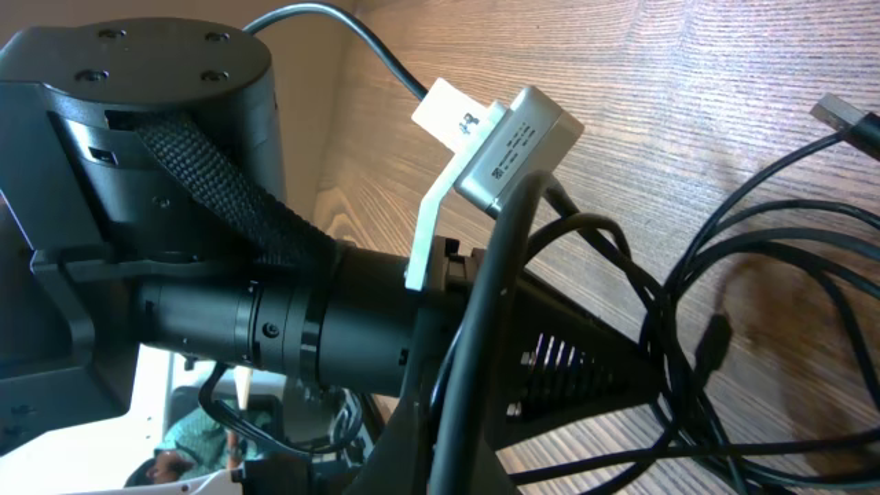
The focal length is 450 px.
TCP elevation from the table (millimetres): 169
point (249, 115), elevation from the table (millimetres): 206
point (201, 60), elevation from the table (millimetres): 219
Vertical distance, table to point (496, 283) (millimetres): 174
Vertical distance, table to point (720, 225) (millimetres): 0
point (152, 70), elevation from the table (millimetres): 229
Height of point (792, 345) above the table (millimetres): 0
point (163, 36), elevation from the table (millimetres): 229
